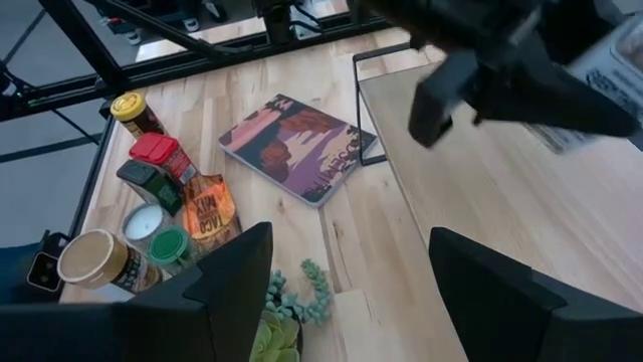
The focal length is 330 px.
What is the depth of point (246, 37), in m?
0.706
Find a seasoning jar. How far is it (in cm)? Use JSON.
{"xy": [131, 111], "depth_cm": 47.1}
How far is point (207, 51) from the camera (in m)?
0.661
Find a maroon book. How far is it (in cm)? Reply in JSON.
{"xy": [291, 141], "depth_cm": 52.6}
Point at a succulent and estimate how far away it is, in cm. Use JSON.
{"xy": [275, 338], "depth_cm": 28.5}
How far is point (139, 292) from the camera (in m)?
0.367
